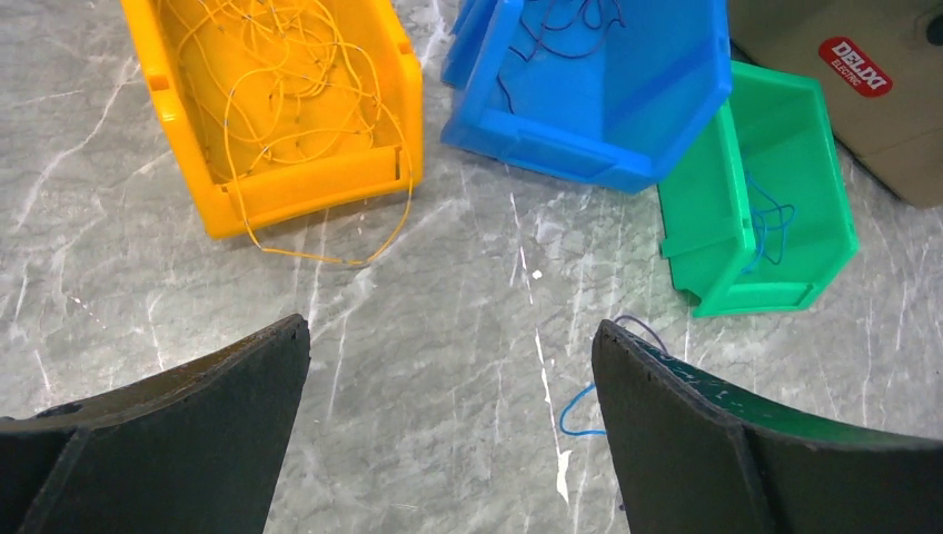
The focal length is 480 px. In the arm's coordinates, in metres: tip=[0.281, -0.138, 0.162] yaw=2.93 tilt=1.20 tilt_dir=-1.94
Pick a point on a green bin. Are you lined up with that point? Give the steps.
Green bin: at (767, 139)
Going straight down, the gripper lands at: (360, 362)
Gap right in the picture ≈ 0.323 m
Gap up in the picture ≈ 0.201 m
Picture right, in the arm's axes = (cos(yaw), sin(yaw)) = (cos(2.93), sin(2.93)) = (-0.978, 0.210)
Picture up, in the arm's axes = (-sin(yaw), cos(yaw)) = (-0.210, -0.978)
Move = gap right × picture right + gap up × picture up = 0.323 × (-0.978, 0.210) + 0.201 × (-0.210, -0.978) = (-0.358, -0.129) m
New position = tip + move = (0.281, -0.138) + (-0.358, -0.129) = (-0.077, -0.267) m
Length of the move = √((-0.358)² + (-0.129)²) = 0.381 m
Lined up (within 0.02 m)? 0.381 ≥ 0.02, so no
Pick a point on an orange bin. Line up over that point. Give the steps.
Orange bin: at (283, 78)
Going straight down, the gripper lands at: (360, 362)
Gap right in the picture ≈ -0.063 m
Gap up in the picture ≈ 0.169 m
Picture right, in the arm's axes = (cos(yaw), sin(yaw)) = (cos(2.93), sin(2.93)) = (-0.978, 0.210)
Picture up, in the arm's axes = (-sin(yaw), cos(yaw)) = (-0.210, -0.978)
Move = gap right × picture right + gap up × picture up = -0.063 × (-0.978, 0.210) + 0.169 × (-0.210, -0.978) = (0.026, -0.179) m
New position = tip + move = (0.281, -0.138) + (0.026, -0.179) = (0.307, -0.317) m
Length of the move = √(0.026² + (-0.179)²) = 0.181 m
Lined up before the move (within 0.02 m)? 0.181 ≥ 0.02, so no
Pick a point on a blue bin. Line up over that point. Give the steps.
Blue bin: at (591, 111)
Going straight down, the gripper lands at: (360, 362)
Gap right in the picture ≈ 0.165 m
Gap up in the picture ≈ 0.205 m
Picture right, in the arm's axes = (cos(yaw), sin(yaw)) = (cos(2.93), sin(2.93)) = (-0.978, 0.210)
Picture up, in the arm's axes = (-sin(yaw), cos(yaw)) = (-0.210, -0.978)
Move = gap right × picture right + gap up × picture up = 0.165 × (-0.978, 0.210) + 0.205 × (-0.210, -0.978) = (-0.204, -0.166) m
New position = tip + move = (0.281, -0.138) + (-0.204, -0.166) = (0.077, -0.304) m
Length of the move = √((-0.204)² + (-0.166)²) = 0.263 m
Lined up before the move (within 0.02 m)? 0.263 ≥ 0.02, so no
